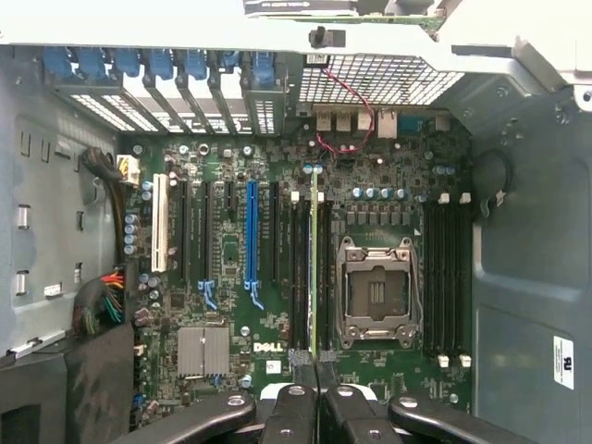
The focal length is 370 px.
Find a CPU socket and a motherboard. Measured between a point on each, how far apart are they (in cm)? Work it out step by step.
CPU socket: at (379, 304), depth ≈ 33.6 cm
Motherboard: at (274, 247), depth ≈ 33.1 cm
Difference across the image ≈ 11.1 cm
Depth difference = 33.6 − 33.1 = 0.5 cm
Distance = √(difference across the image² + depth difference²) = √(11.1² + 0.5²) = 11.1 cm
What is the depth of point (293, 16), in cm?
28.2
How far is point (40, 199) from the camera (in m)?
0.23
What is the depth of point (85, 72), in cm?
22.0
